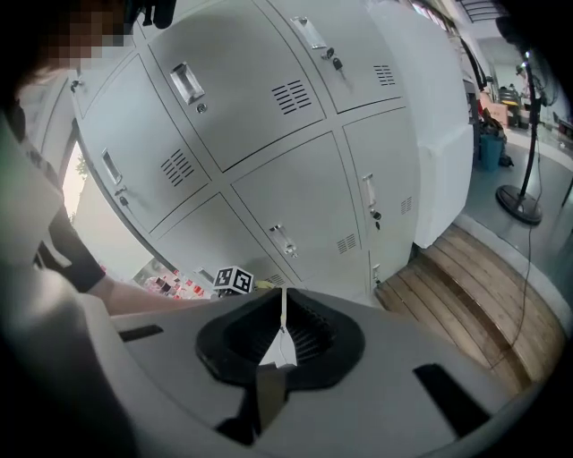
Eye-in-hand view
### Depth comparison between the surface at [281, 137] and the surface at [309, 179]: which is farther?
The surface at [309, 179]

### If I'm looking through this camera, how far away is the surface at [400, 234]? In centimetres, please.
About 50.5 cm

### Which one is closer to the lens, the surface at [302, 107] or the surface at [381, 265], in this image?
The surface at [302, 107]

### Camera distance of the locker doors at pixel [295, 192]? In centimetres, please.
About 32.7 cm

### Farther one, the surface at [224, 284] or the surface at [209, 144]?
The surface at [224, 284]

